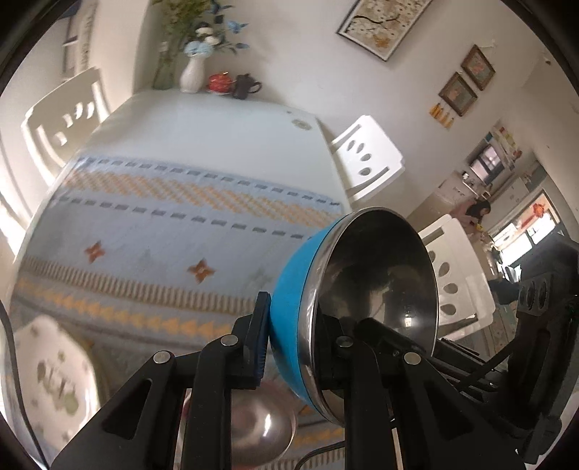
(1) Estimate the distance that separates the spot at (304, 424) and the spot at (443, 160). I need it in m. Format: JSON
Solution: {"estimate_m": 1.566}
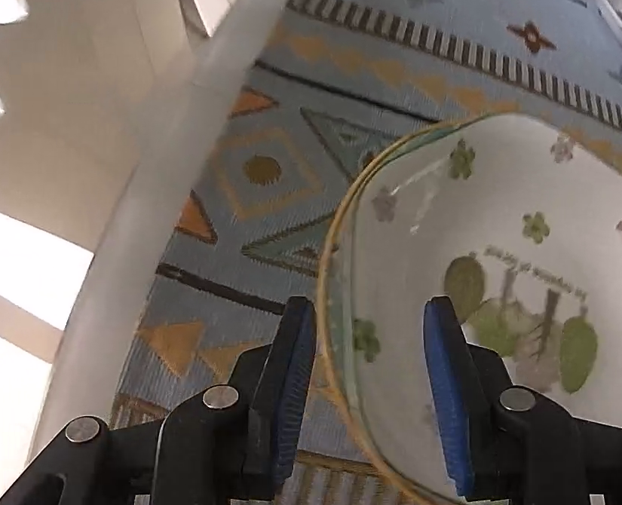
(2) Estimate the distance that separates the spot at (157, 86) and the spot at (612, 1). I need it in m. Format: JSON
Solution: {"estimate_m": 0.447}
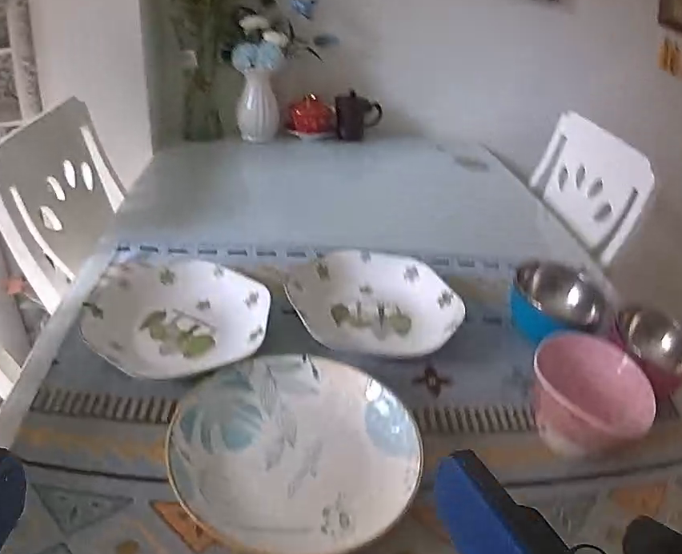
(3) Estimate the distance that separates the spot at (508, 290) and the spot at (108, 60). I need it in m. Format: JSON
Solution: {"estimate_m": 0.825}
